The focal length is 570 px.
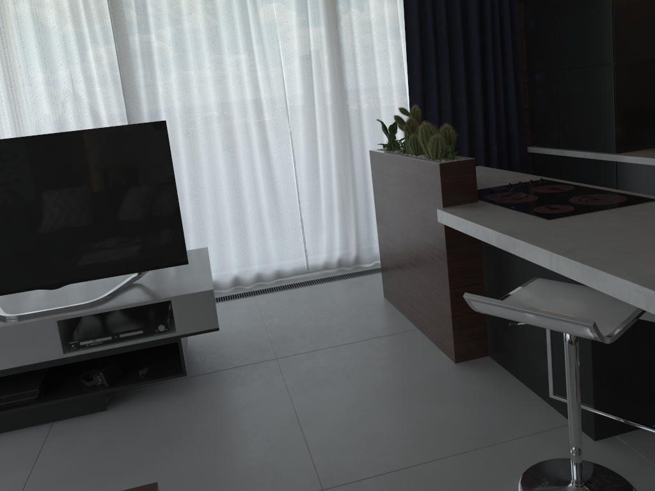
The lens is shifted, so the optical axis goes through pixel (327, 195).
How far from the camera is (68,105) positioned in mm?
3818

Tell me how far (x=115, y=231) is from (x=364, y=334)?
1.43 metres

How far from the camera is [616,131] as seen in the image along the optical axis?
3556 mm

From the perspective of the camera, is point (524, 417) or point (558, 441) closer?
point (558, 441)

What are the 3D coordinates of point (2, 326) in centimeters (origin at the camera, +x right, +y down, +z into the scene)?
(-139, 56, 242)

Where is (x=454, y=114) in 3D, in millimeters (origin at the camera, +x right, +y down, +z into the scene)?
(987, -630, 4394)

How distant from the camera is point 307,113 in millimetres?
4127

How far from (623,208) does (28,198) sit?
2.52m

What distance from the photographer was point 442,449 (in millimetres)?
2062

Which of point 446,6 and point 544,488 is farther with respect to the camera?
point 446,6

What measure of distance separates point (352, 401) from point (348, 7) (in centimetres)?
278

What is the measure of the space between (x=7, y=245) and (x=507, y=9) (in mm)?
3707

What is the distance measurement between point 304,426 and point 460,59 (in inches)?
118

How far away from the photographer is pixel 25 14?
3.68m

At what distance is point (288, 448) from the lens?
2175mm

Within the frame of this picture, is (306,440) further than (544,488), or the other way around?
(306,440)

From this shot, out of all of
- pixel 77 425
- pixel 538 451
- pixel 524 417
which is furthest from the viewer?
pixel 77 425

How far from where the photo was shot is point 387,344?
117 inches

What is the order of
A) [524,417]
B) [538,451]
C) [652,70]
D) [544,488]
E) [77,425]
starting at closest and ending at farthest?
[544,488]
[538,451]
[524,417]
[77,425]
[652,70]

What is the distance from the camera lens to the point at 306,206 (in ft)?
13.9

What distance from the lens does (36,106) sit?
373 centimetres

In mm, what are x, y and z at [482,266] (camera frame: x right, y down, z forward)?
(728, 337, 2652)

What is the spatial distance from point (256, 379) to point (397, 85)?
8.08 ft
